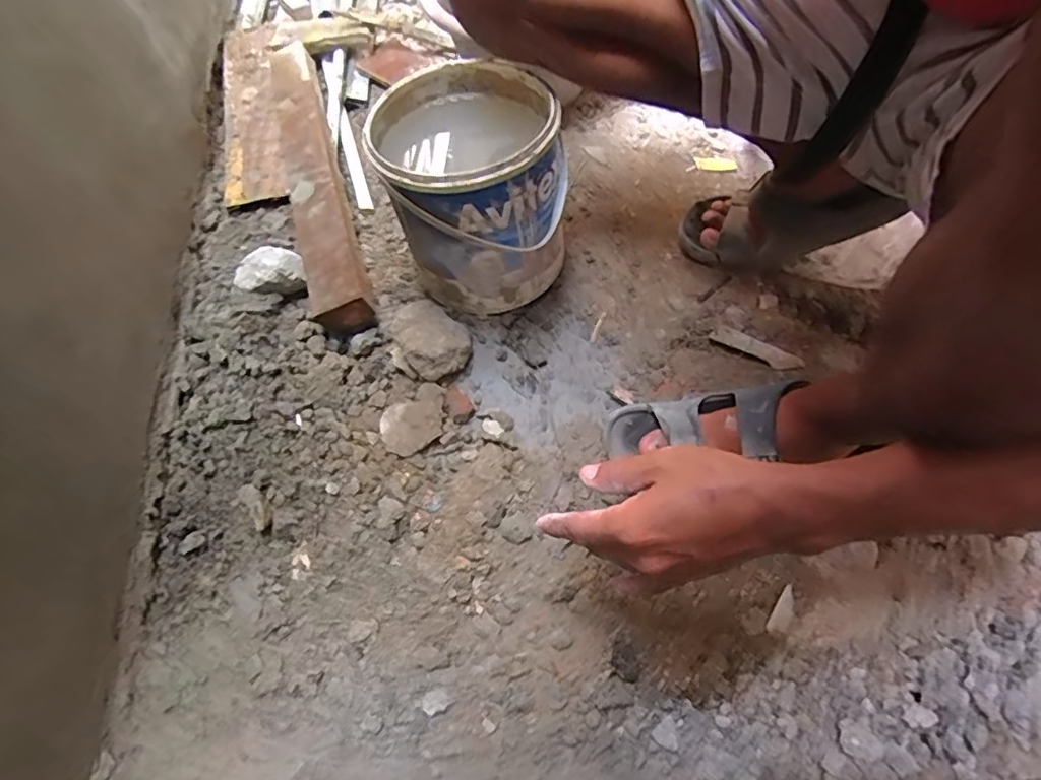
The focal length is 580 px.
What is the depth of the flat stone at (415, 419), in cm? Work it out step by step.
Opposite edges: (421, 384), (421, 451)
True size ≈ 6.9 cm
Size in the image = 451 - 384 = 67 px
Distance from the camera = focal length × true size / size in the image = 580 × 6.9 / 67 = 59.7 cm
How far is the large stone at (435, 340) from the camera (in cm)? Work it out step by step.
Opposite edges: (389, 336), (470, 336)
True size ≈ 8.8 cm
Size in the image = 470 - 389 = 81 px
Distance from the camera = focal length × true size / size in the image = 580 × 8.8 / 81 = 63.0 cm
